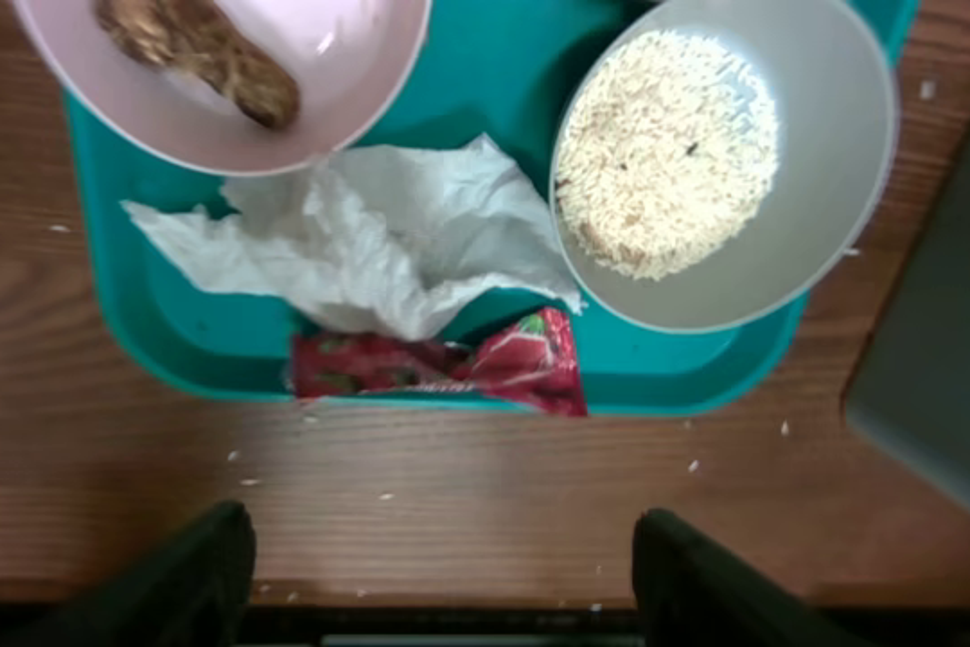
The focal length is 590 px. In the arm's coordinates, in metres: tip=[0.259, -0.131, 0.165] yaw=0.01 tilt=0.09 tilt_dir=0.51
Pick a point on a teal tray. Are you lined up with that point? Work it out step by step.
Teal tray: pixel (509, 54)
Spot straight below the gripper: (415, 282)
Gap right in the picture ≈ 0.038 m
Gap up in the picture ≈ 0.075 m
Picture right, in the arm's axes = (cos(yaw), sin(yaw)) = (cos(0.01), sin(0.01)) = (1.000, 0.010)
Picture up, in the arm's axes = (-sin(yaw), cos(yaw)) = (-0.010, 1.000)
Move = gap right * picture right + gap up * picture up = 0.038 * (1.000, 0.010) + 0.075 * (-0.010, 1.000) = (0.037, 0.075) m
New position = tip + move = (0.259, -0.131) + (0.037, 0.075) = (0.296, -0.056) m
Distance to move = sqrt(0.037^2 + 0.075^2) = 0.084 m
Lined up (within 0.02 m)? 0.084 >= 0.02, so no
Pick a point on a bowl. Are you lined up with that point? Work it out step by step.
Bowl: pixel (345, 44)
Spot straight below the gripper: (415, 282)
Gap right in the picture ≈ -0.023 m
Gap up in the picture ≈ 0.077 m
Picture right, in the arm's axes = (cos(yaw), sin(yaw)) = (cos(0.01), sin(0.01)) = (1.000, 0.010)
Picture up, in the arm's axes = (-sin(yaw), cos(yaw)) = (-0.010, 1.000)
Move = gap right * picture right + gap up * picture up = -0.023 * (1.000, 0.010) + 0.077 * (-0.010, 1.000) = (-0.024, 0.077) m
New position = tip + move = (0.259, -0.131) + (-0.024, 0.077) = (0.235, -0.054) m
Distance to move = sqrt((-0.024)^2 + 0.077^2) = 0.081 m
Lined up (within 0.02 m)? 0.081 >= 0.02, so no
